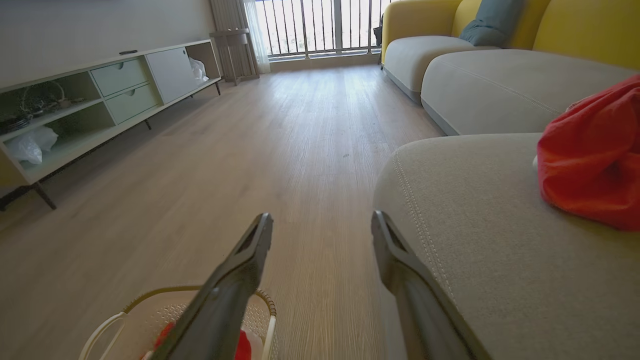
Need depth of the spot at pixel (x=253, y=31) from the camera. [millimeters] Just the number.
2943
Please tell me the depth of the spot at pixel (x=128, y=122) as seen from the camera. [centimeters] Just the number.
137.4
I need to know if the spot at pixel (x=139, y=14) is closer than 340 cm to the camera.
yep
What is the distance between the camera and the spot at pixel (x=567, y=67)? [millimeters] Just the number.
744
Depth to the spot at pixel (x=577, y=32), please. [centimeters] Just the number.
99.7
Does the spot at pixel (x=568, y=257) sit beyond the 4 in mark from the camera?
yep
